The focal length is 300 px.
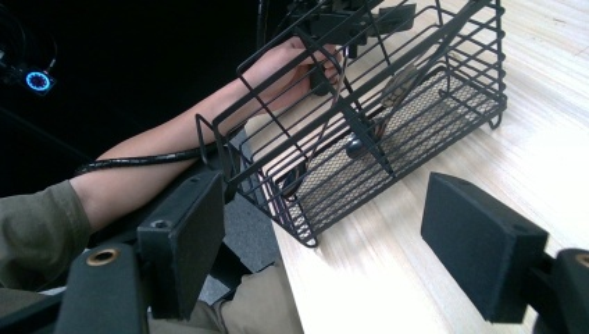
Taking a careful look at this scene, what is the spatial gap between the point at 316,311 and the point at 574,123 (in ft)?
0.83

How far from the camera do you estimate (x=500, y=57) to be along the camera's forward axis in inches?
8.14

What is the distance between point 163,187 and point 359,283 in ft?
0.87

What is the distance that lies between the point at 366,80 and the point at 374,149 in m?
0.17

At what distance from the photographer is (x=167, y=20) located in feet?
3.16

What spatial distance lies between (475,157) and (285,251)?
194 millimetres

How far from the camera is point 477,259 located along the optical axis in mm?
75

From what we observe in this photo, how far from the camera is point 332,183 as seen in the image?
0.32 metres

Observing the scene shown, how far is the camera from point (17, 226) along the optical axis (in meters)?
0.33

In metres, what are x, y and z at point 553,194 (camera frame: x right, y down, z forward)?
(0.185, 0.019, 0.213)

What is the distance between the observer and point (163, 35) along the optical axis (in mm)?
993

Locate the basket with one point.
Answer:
(389, 118)

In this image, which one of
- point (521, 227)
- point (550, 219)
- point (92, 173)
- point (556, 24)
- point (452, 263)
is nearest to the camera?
point (521, 227)

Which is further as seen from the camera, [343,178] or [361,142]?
[343,178]

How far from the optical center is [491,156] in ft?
0.82

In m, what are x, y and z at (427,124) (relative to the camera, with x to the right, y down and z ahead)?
(0.132, -0.042, 0.299)

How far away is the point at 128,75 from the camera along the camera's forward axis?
1066 millimetres

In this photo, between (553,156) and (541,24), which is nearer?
(553,156)
